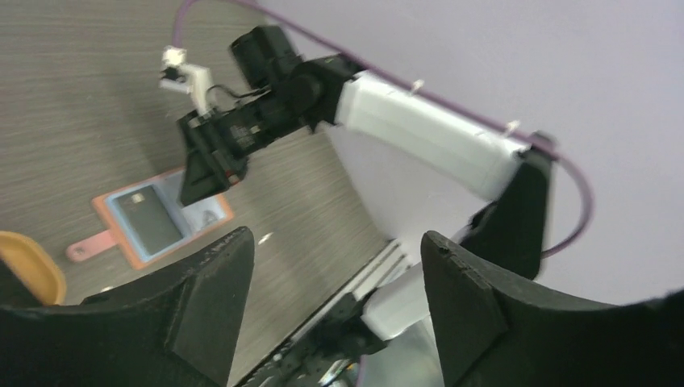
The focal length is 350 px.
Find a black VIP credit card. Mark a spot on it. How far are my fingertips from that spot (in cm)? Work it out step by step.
Where the fingertips would meet: pixel (336, 237), depth ≈ 14.9 cm
Black VIP credit card: pixel (150, 222), depth ≈ 46.0 cm
Ahead = object depth − fingertip depth = 46.0 − 14.9 = 31.1 cm
Right of the fingertips ≈ -25.2 cm
Down from the fingertips ≈ 1.7 cm
Straight-line distance = √(ahead² + right² + down²) = √(31.1² + (-25.2)² + 1.7²) = 40.1 cm
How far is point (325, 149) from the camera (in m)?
0.77
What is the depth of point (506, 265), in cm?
31.2
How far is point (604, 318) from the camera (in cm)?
4.6
